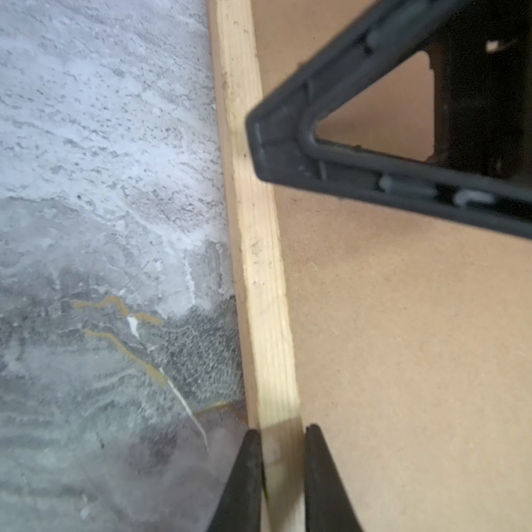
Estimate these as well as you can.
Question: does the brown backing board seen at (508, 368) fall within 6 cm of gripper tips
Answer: no

